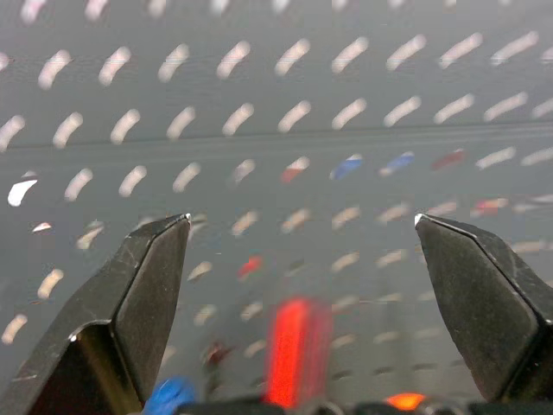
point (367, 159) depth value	0.165 m
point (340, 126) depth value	0.159 m
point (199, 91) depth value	0.147 m
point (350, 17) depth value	0.146 m
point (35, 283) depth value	0.161 m
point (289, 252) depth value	0.175 m
